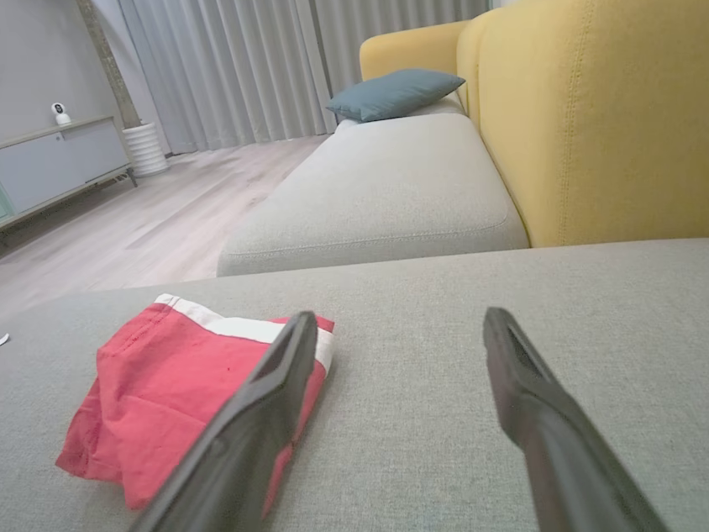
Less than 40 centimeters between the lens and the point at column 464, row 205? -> no
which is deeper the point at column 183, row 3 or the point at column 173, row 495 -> point at column 183, row 3
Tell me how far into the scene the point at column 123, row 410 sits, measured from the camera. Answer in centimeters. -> 27.3
